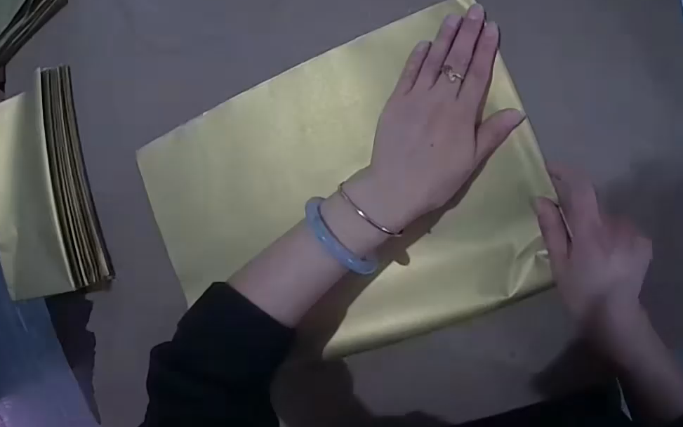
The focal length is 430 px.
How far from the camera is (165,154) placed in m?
0.393

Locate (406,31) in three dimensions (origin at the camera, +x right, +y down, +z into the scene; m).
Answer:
(0.051, -0.144, 0.319)

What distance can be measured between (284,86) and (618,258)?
0.295 meters

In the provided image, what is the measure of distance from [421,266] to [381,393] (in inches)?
5.13

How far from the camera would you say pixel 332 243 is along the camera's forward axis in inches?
11.06

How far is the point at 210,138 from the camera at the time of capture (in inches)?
14.80

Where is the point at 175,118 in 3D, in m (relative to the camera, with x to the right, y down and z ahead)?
(-0.163, -0.087, 0.390)

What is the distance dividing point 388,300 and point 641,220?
0.725 ft

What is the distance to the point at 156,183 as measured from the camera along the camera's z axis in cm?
39.8

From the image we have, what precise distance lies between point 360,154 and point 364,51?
0.085 meters

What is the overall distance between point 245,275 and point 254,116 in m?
0.142

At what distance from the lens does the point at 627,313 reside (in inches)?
10.12

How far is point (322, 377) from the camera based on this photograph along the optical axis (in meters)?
0.380

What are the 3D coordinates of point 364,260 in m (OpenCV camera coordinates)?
(0.016, 0.033, 0.303)

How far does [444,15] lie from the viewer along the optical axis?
307 mm

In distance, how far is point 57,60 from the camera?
42.4 cm

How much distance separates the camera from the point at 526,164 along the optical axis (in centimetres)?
30.8
